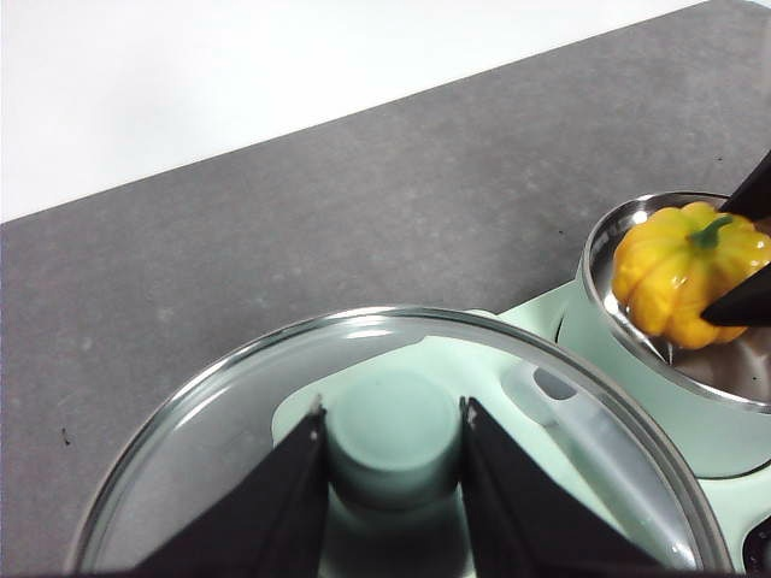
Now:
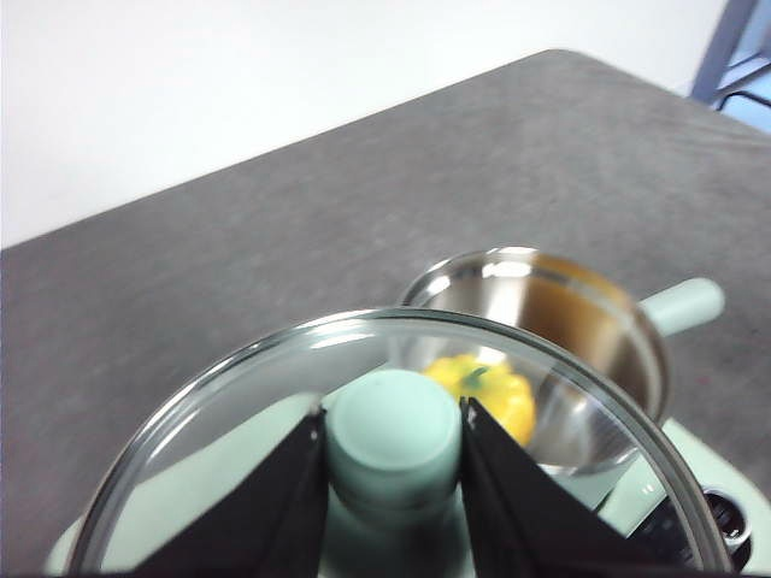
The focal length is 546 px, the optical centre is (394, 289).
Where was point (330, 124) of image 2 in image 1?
[483, 67]
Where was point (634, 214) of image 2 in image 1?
out of view
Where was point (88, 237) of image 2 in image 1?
[260, 161]
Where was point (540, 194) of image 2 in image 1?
[705, 150]
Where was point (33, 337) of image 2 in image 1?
[218, 244]
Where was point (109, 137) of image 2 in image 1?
[286, 66]
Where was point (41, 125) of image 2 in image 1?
[232, 50]
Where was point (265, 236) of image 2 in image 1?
[420, 172]
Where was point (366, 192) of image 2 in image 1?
[519, 136]
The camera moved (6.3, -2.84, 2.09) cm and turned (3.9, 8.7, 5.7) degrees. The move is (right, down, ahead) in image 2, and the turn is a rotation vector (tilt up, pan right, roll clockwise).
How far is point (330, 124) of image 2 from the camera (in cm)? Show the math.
In image 1: (483, 67)
Lens distortion: small
With the camera's turn undone = (483, 67) rotated by (-3.9, -8.7, -5.7) degrees = (378, 108)
Parallax in x = 378 - 330 = 48 px
Pixels from centre = 378 - 394 = -16 px
Depth = (focal length × move right - pixels from centre × move ahead) / parallax = (546 × 6.3 - (-16) × 2.09) / 48 = (3439.8 - (-33.44)) / 48 = 3473.24 / 48 = 72.4 cm
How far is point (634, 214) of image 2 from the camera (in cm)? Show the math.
In image 1: out of view, so can't triangulate
Depth by eye ≈ 63.2 cm
